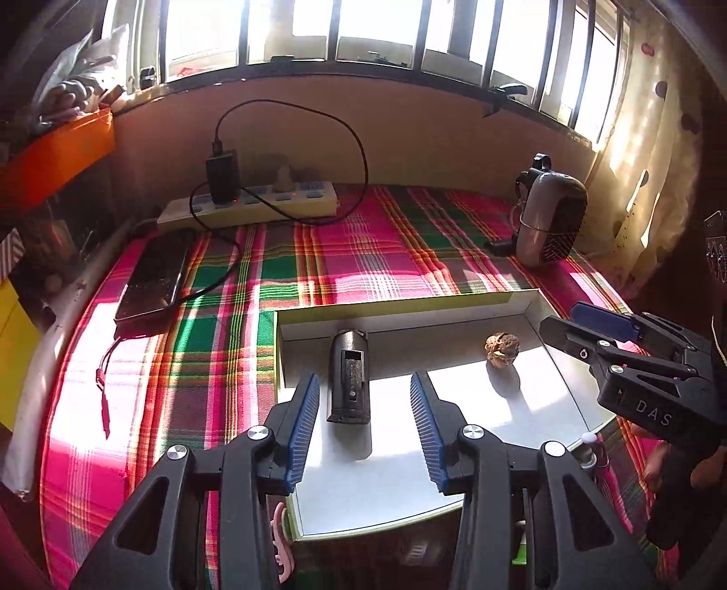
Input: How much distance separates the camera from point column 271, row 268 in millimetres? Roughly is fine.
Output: 275
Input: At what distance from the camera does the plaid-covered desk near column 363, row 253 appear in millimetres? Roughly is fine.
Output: 308
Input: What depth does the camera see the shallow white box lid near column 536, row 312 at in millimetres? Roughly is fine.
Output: 242
